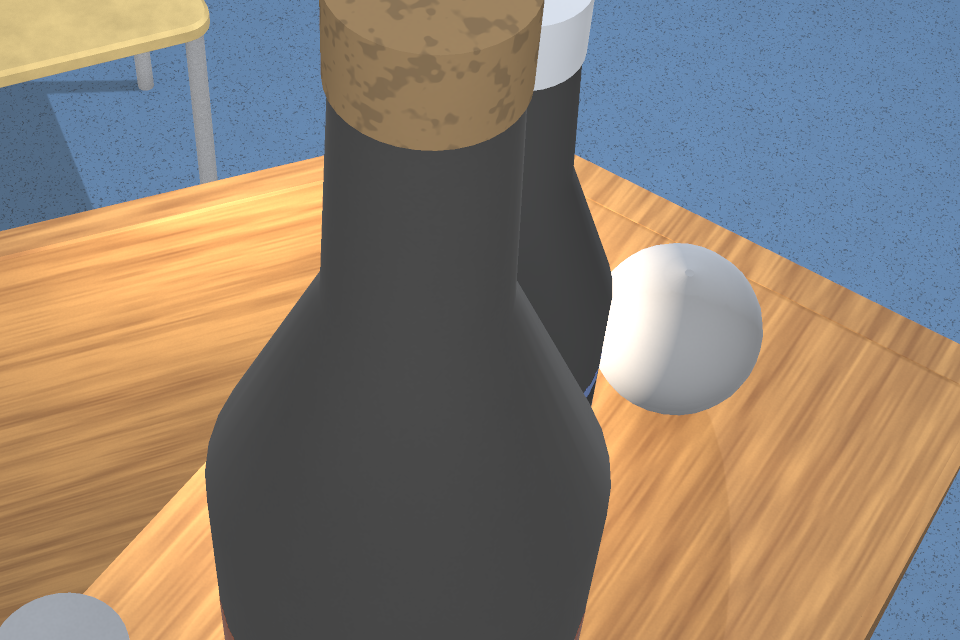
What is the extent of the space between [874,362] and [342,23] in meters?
0.393

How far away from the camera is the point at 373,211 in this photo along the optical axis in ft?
0.748

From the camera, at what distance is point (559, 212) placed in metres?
0.360

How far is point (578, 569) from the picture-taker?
288 mm

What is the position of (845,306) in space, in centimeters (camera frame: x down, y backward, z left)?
(-0.5, -57.7, -13.2)

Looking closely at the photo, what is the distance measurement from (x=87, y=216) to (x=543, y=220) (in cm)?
27.5

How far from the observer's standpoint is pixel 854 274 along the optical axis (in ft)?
8.836

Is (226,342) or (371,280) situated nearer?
(371,280)

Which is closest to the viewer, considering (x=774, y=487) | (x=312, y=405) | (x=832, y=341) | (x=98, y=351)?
(x=312, y=405)

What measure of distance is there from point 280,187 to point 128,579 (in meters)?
0.171

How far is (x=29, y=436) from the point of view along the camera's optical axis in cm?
64.9

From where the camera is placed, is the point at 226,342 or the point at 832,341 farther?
the point at 226,342

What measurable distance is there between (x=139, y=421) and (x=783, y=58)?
2.521 metres

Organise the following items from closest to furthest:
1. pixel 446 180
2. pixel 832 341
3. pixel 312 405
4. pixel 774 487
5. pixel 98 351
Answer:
pixel 446 180 → pixel 312 405 → pixel 774 487 → pixel 832 341 → pixel 98 351

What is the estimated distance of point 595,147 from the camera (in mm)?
2846

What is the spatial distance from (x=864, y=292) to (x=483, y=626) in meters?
2.477

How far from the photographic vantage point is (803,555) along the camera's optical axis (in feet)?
1.677

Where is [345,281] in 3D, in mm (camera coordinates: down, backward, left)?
(-6, -243, 20)

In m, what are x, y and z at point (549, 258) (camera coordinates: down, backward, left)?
(-0.014, -0.363, -0.016)

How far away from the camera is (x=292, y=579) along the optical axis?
277 millimetres

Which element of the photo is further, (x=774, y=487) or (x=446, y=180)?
(x=774, y=487)

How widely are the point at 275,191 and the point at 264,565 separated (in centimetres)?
33.2

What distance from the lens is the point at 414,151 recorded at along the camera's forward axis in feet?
0.712
